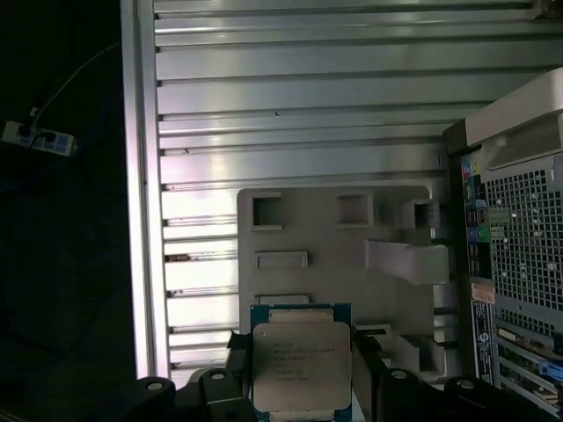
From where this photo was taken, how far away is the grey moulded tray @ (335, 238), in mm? 388 millimeters
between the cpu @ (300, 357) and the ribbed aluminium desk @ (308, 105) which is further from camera The ribbed aluminium desk
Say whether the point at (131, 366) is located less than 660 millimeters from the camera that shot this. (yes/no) No
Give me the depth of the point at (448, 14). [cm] 41.0 centimeters
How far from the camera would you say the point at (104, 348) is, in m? 1.160 meters
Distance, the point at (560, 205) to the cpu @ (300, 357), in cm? 23.8 centimeters
